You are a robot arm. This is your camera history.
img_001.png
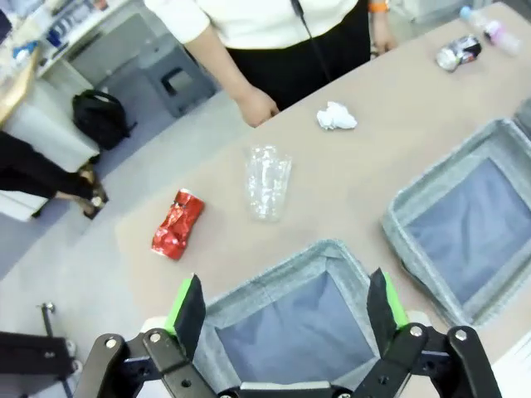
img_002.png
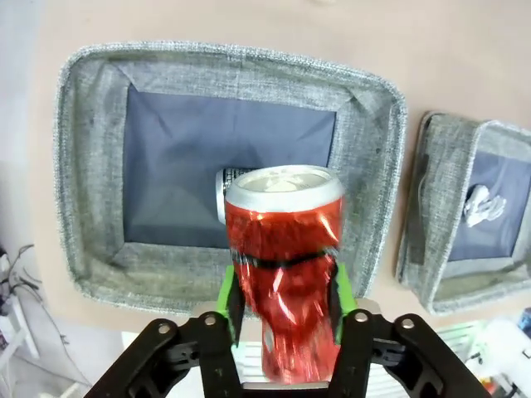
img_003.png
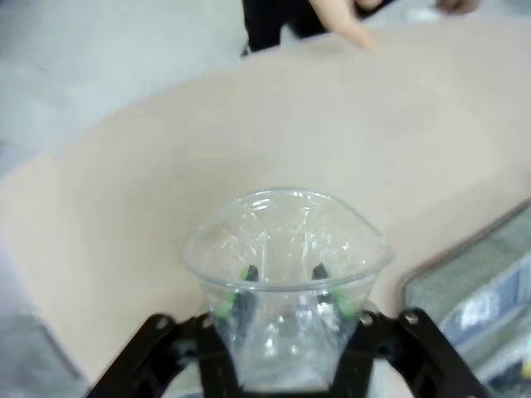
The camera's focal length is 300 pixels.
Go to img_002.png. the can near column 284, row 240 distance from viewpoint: 11.6 centimeters
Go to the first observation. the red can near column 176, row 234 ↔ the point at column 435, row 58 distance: 64.4 centimeters
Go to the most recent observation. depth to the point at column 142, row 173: 27.6 centimeters
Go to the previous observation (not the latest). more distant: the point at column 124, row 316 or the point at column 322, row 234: the point at column 124, row 316
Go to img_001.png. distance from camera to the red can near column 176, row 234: 51.7 centimeters
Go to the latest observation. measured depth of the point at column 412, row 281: 32.6 centimeters
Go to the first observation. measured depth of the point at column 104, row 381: 6.8 centimeters
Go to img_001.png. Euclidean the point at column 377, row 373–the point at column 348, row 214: 41.7 centimeters
